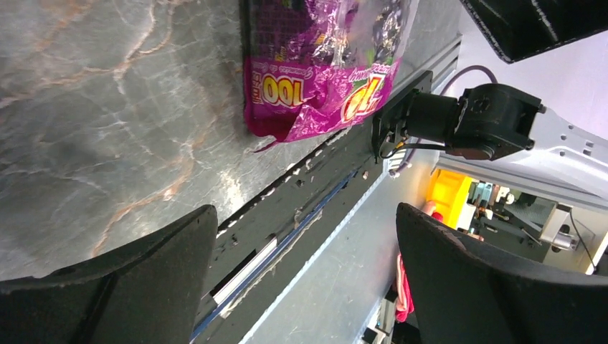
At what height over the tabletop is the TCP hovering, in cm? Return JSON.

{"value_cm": 7}

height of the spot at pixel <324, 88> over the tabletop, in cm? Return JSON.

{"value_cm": 5}

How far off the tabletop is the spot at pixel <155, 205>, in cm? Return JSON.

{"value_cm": 0}

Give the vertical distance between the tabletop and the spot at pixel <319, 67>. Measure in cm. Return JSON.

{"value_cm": 5}

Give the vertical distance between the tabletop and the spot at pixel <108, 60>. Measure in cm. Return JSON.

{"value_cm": 0}

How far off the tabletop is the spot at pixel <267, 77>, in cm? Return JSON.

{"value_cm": 2}

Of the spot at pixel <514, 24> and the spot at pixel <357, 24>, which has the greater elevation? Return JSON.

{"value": "spot at pixel <514, 24>"}

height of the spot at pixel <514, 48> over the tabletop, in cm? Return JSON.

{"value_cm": 13}

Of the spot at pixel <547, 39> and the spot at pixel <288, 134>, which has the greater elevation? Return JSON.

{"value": "spot at pixel <547, 39>"}

